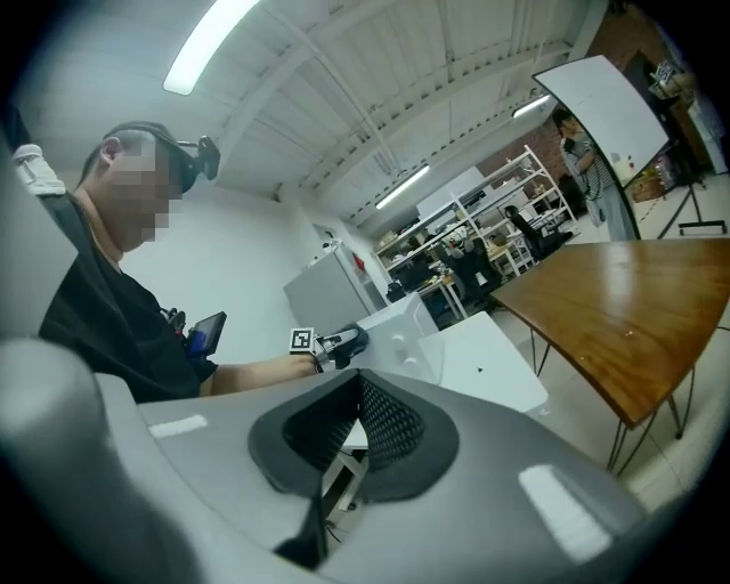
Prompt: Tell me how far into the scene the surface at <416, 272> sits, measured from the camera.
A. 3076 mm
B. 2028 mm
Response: A

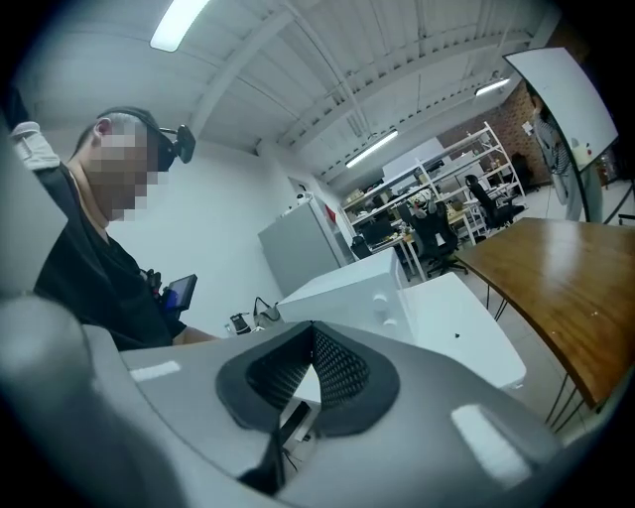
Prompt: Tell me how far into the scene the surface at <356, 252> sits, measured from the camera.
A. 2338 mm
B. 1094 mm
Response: A

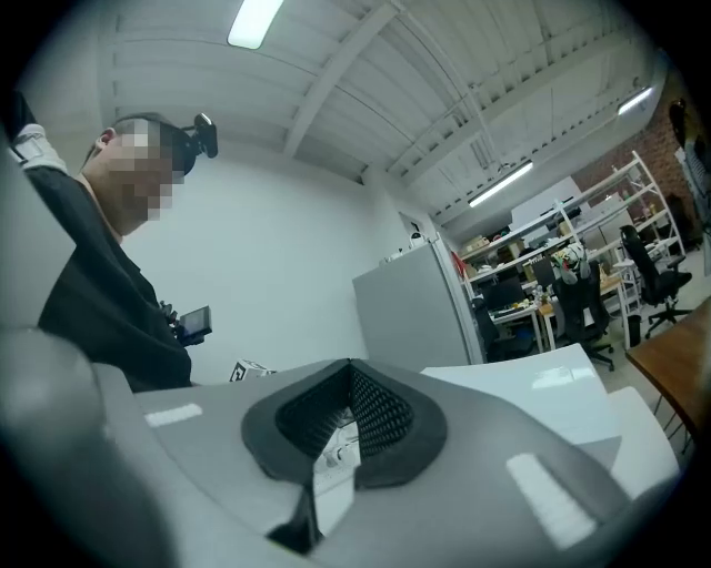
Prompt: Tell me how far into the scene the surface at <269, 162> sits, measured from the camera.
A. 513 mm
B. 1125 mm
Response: B

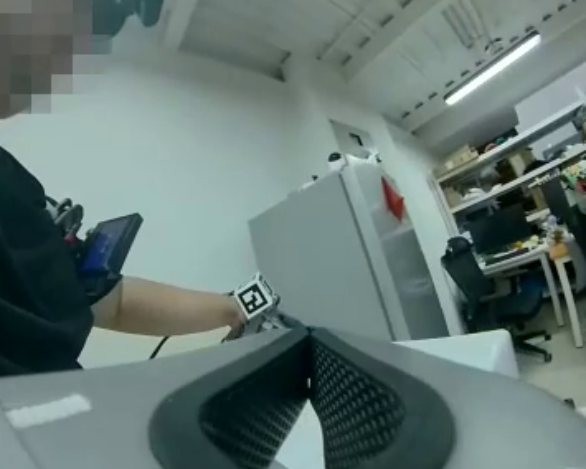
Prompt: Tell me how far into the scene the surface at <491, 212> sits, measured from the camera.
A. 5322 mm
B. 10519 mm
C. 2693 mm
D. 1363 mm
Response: C

